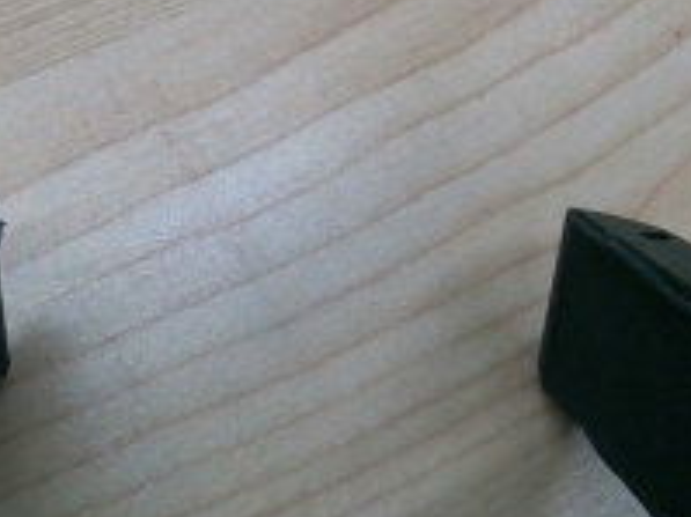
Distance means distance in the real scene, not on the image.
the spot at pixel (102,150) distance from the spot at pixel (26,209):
1.5 centimetres
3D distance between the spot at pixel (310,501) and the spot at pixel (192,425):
1.8 centimetres
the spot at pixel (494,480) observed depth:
10.2 centimetres
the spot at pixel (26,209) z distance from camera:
10.8 centimetres
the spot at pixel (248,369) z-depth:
10.3 centimetres
